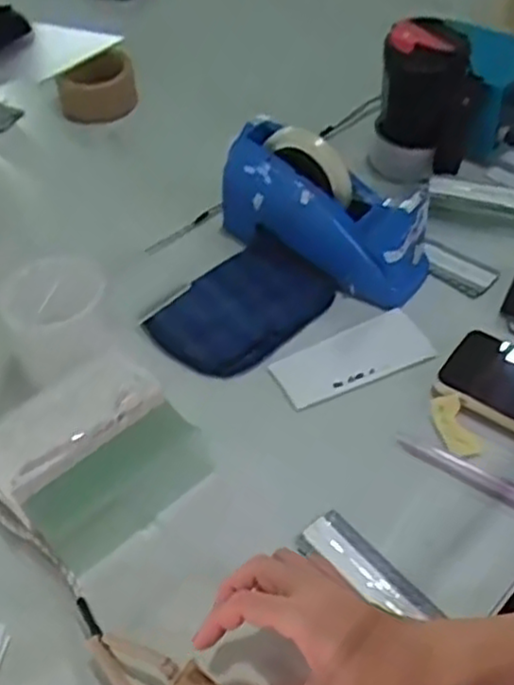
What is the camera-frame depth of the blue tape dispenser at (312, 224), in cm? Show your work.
Edges: (225, 163), (428, 263)
True span across the line of sight ≈ 21.6 cm
Span in the image = √((428 − 225)² + (263 − 163)²) = 226 px
Focal length ≈ 730 px
Distance from the camera = focal length × true span ÷ span in the image = 730 × 21.6 ÷ 226 = 69.8 cm
